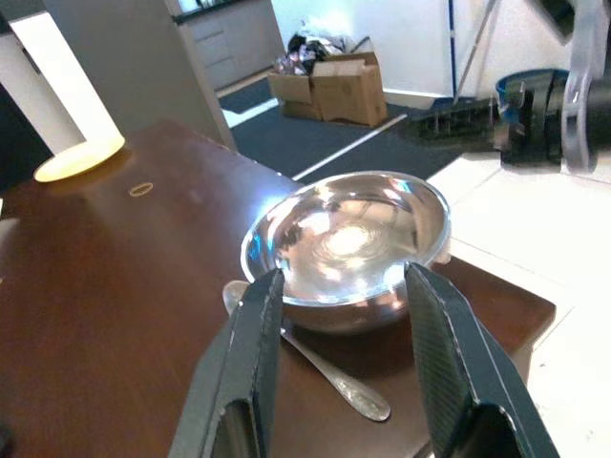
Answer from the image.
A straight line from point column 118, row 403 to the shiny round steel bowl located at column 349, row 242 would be 23.3 centimetres long.
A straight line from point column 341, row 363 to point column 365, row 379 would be 2.3 centimetres long.
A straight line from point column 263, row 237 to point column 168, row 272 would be 15.3 centimetres long.
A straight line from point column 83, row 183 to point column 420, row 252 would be 71.0 centimetres long.
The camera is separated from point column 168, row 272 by 44.4 centimetres.
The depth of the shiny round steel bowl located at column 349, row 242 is 34.9 centimetres.
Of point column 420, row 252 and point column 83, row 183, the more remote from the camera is point column 83, row 183.
